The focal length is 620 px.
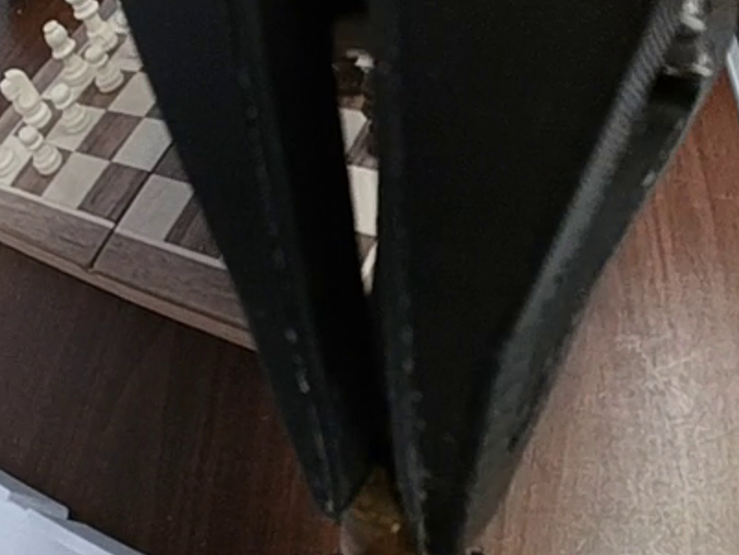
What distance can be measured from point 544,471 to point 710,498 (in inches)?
2.59

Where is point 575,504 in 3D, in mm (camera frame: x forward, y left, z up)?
(207, -74, -83)

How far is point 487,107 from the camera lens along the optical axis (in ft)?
0.125

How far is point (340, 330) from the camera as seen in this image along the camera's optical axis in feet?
0.205

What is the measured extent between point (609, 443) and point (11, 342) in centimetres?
27.9

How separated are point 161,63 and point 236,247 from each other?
19mm

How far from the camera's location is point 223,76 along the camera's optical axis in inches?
1.91

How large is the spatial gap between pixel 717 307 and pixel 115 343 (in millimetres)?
267

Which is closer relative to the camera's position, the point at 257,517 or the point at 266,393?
the point at 257,517

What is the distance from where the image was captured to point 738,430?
208 millimetres

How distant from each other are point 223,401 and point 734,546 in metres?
0.209

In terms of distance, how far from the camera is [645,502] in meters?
0.202

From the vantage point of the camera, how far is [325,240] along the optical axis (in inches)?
2.29

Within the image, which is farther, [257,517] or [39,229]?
[39,229]

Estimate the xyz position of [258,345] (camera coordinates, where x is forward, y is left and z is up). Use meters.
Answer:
(0.064, 0.012, -0.007)

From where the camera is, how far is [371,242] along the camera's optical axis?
251mm

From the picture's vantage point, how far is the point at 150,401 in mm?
252

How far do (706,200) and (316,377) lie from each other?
10.25 inches

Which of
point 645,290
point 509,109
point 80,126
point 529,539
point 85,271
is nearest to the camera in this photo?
point 509,109

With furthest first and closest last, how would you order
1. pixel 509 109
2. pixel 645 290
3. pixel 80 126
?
pixel 80 126 > pixel 645 290 > pixel 509 109

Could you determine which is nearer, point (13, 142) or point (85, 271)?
point (85, 271)

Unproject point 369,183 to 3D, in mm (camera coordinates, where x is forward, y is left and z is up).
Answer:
(262, 0, 40)

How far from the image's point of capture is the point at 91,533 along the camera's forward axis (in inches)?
8.25
